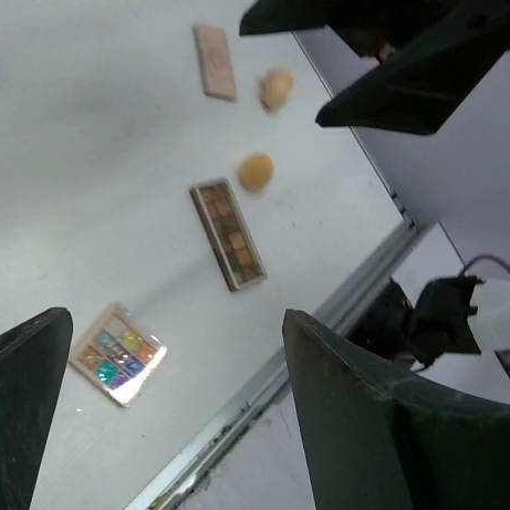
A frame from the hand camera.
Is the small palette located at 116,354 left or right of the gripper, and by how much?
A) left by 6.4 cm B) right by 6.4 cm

A

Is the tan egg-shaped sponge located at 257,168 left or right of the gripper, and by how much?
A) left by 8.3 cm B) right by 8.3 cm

B

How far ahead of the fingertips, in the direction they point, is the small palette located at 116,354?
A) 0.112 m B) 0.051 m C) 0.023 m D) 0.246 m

A

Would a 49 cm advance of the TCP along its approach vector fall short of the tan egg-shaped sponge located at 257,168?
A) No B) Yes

A

